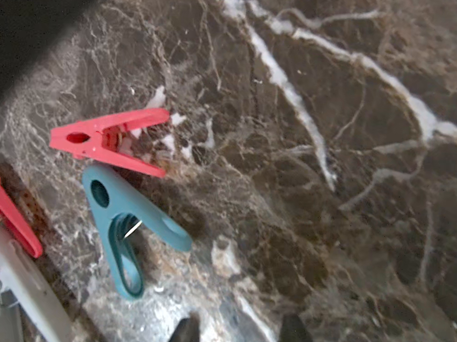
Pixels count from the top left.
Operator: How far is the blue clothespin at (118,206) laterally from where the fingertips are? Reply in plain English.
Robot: Measured sideways from the fingers, the position of the blue clothespin at (118,206) is 5.1 cm left.
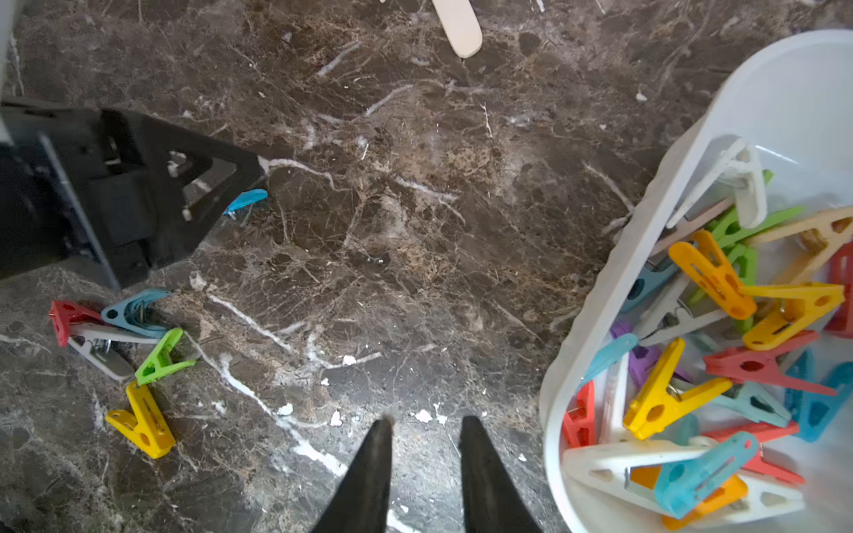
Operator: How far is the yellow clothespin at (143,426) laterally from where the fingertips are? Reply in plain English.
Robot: Measured sideways from the fingers, the position of the yellow clothespin at (143,426) is 20.8 cm left.
